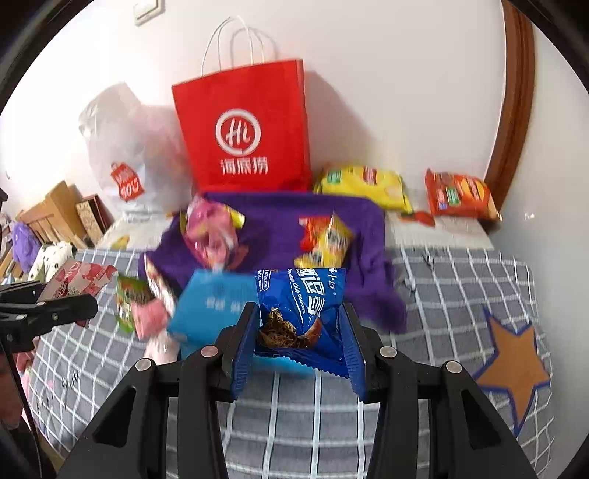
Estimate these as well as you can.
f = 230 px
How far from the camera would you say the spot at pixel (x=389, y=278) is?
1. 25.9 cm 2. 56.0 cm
1
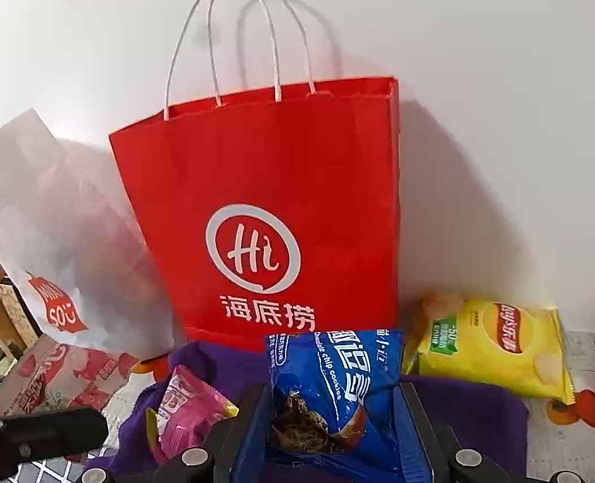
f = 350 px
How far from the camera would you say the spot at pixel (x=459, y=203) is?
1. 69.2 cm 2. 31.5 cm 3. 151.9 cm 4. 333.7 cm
2
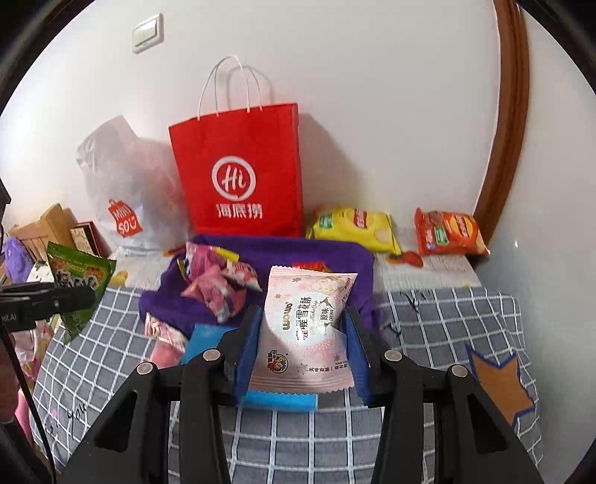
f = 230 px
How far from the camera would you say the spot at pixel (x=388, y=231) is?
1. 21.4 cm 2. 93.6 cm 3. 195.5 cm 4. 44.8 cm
4
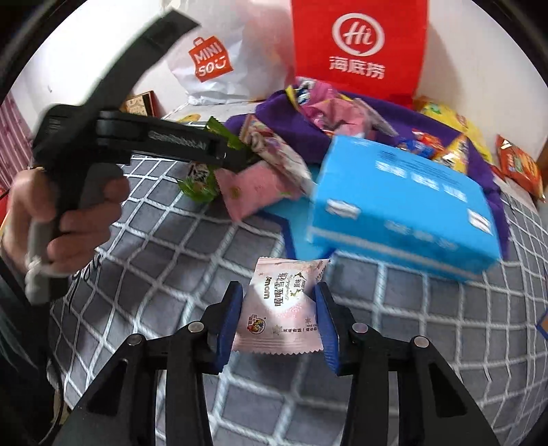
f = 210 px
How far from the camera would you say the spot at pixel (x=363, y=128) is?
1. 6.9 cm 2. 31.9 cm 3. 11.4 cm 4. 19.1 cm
4
